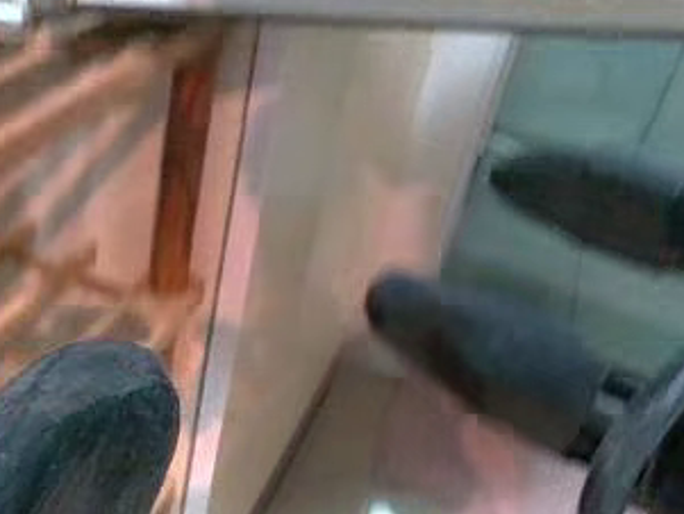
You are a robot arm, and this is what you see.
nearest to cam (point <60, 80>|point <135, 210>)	Point <60, 80>
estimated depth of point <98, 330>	0.576 m
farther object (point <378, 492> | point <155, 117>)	Point <378, 492>
